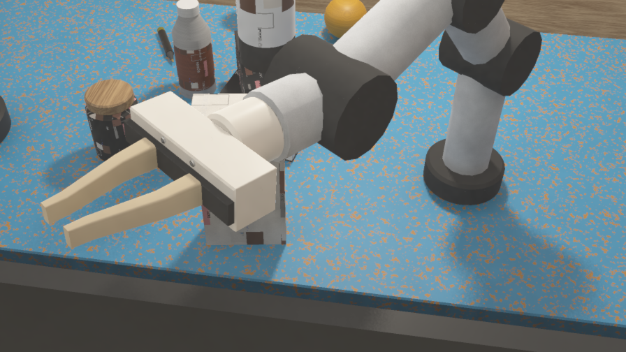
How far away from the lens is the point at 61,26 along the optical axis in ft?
3.817

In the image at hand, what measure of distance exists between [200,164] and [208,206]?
0.029 metres

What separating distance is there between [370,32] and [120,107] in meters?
0.408

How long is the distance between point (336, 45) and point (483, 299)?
13.89 inches

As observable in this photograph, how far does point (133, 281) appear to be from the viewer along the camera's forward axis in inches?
20.70

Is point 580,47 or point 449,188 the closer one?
point 449,188

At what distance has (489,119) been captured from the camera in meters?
0.799

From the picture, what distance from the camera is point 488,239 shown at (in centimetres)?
82.7

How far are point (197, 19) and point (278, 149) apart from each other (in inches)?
19.52

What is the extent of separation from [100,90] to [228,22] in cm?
36.5

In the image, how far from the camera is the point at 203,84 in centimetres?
100.7

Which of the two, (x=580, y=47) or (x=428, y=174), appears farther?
(x=580, y=47)

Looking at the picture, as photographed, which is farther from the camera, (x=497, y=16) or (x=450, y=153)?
(x=450, y=153)

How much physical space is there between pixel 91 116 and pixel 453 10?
48.2 centimetres

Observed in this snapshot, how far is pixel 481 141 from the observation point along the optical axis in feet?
2.691

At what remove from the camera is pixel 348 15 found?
1100 millimetres

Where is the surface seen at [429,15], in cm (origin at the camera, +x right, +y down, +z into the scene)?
(9.7, -13.5, 58.4)

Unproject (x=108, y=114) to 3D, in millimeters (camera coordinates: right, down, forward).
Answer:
(-252, -75, 858)

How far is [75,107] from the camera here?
3.292 feet

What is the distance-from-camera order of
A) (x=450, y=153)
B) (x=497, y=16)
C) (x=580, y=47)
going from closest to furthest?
(x=497, y=16)
(x=450, y=153)
(x=580, y=47)

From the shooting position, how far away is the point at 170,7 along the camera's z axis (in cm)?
121.5

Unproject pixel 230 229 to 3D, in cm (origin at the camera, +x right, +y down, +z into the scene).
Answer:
(-9.5, 6.1, 79.7)

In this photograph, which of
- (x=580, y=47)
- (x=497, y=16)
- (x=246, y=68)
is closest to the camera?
(x=497, y=16)
